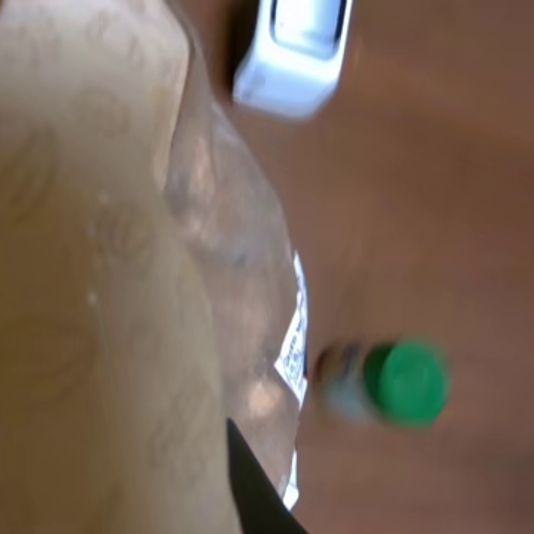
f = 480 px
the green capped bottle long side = 10 centimeters
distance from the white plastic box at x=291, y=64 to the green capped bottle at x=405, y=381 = 28 centimeters
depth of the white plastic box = 41 centimeters
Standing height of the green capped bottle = 8 centimeters
